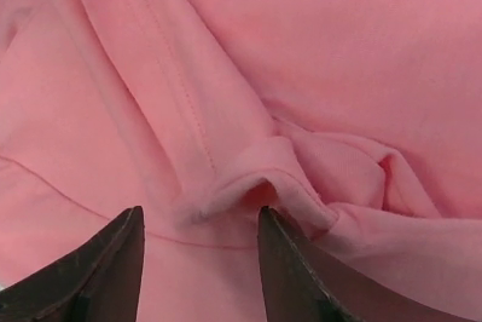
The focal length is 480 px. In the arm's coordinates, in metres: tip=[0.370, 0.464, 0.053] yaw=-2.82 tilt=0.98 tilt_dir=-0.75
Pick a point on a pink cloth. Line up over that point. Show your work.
Pink cloth: pixel (341, 47)
Where the gripper would land: (223, 216)
Offset right in the picture ~ 0.033 m
Offset up in the picture ~ 0.055 m
Picture right, in the arm's axes = (cos(yaw), sin(yaw)) = (cos(-2.82), sin(-2.82)) = (-0.949, -0.316)
Picture up, in the arm's axes = (-sin(yaw), cos(yaw)) = (0.316, -0.949)
Move = offset right * picture right + offset up * picture up = 0.033 * (-0.949, -0.316) + 0.055 * (0.316, -0.949) = (-0.014, -0.063) m
Goal = tip + move = (0.370, 0.464) + (-0.014, -0.063) = (0.356, 0.401) m
Length of the move = sqrt((-0.014)**2 + (-0.063)**2) = 0.065 m
Lined up before moving (within 0.02 m)? 0.065 >= 0.02, so no
